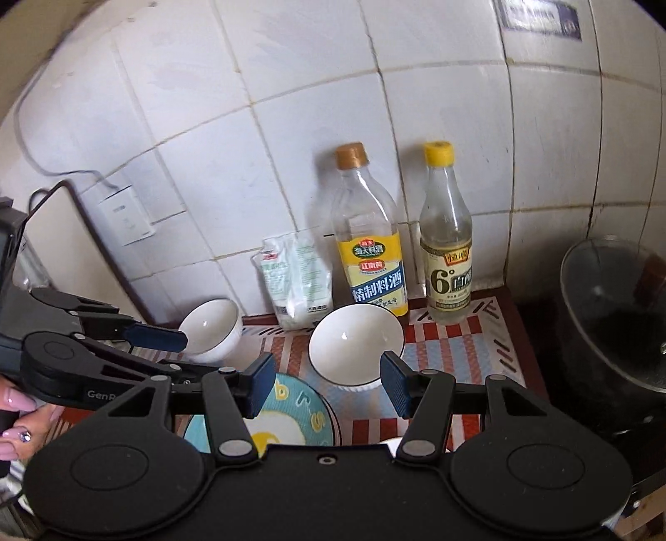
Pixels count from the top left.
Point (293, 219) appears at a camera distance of 425 millimeters.
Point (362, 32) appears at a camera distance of 261 millimeters.
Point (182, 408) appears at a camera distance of 86 millimeters.
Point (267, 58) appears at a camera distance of 293 millimeters.
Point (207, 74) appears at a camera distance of 307 millimeters.
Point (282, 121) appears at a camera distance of 345 millimeters.
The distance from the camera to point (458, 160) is 341 millimeters.
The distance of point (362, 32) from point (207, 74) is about 200 millimeters.
